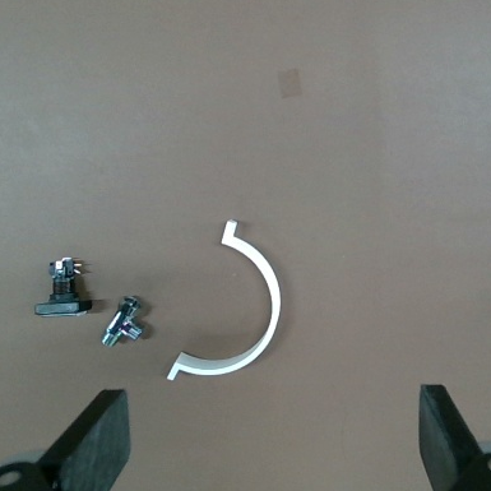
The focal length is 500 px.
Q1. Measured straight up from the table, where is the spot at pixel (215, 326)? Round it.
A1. Its height is 0 cm.

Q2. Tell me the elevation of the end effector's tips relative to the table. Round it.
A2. The drop is 40 cm.

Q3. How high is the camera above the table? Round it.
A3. The camera is at 56 cm.

